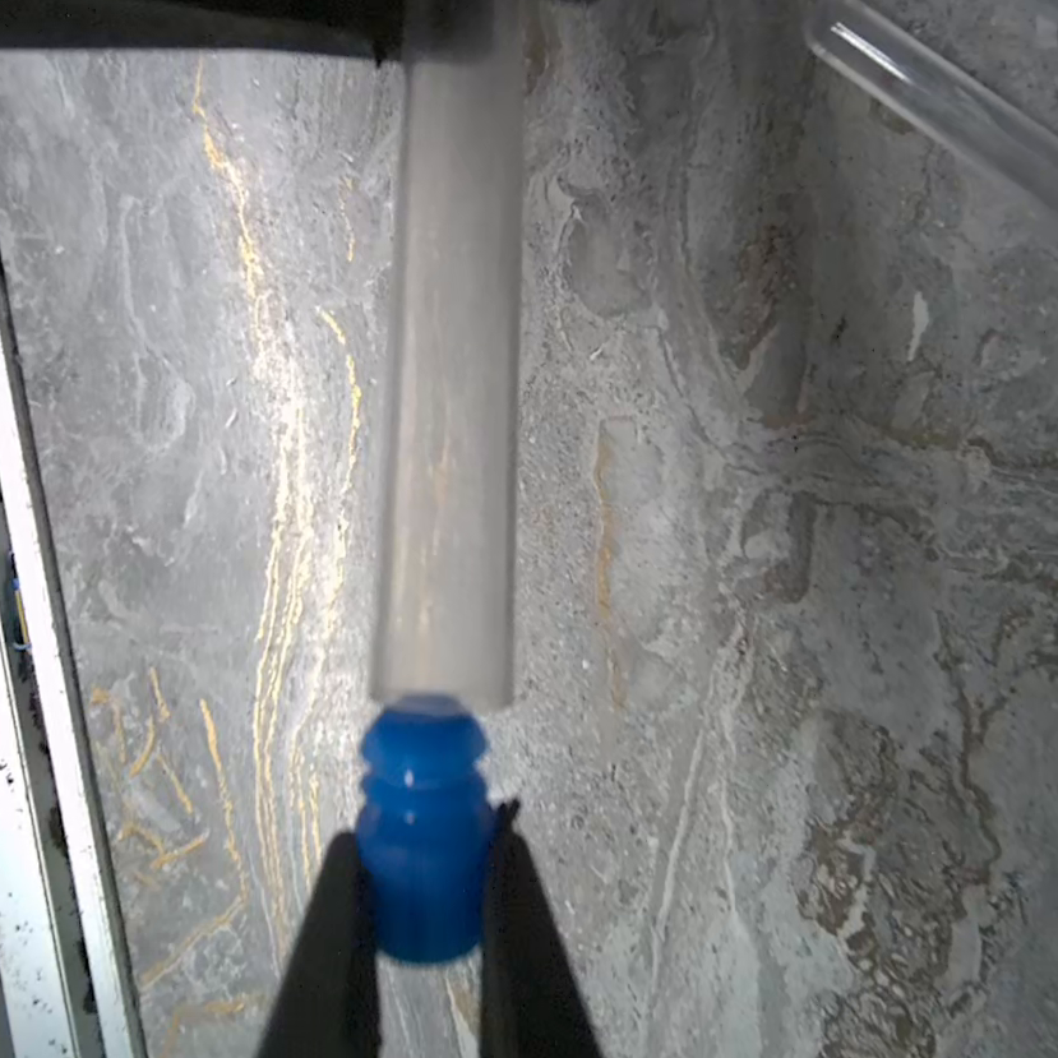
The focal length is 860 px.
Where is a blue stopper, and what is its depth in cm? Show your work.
Position in the image: (420, 842)
Edge pixels: (355, 830), (493, 830)
Apparent size = 493 - 355 = 138 px
Actual size ≈ 1.4 cm
Depth = focal length × actual size / apparent size = 860 × 1.4 / 138 = 8.7 cm
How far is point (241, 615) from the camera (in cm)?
23.6
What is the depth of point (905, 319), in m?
0.21
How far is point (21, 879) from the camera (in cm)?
24.7
